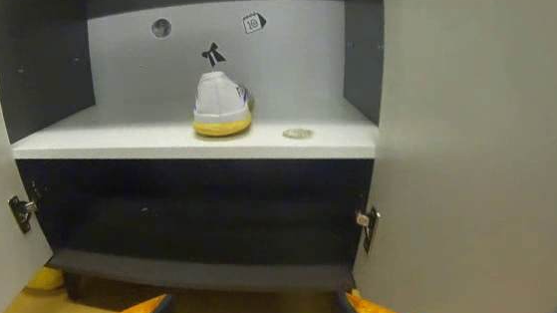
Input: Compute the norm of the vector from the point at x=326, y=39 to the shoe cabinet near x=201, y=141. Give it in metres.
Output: 0.361 metres
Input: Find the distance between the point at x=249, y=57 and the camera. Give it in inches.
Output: 21.6 inches
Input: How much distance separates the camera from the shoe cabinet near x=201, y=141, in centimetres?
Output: 31.1 centimetres
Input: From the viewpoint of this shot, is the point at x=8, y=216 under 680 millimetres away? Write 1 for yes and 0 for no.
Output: 1
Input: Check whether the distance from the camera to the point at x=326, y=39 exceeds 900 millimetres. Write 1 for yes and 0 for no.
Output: 0
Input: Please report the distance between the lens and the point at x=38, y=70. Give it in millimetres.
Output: 367 millimetres
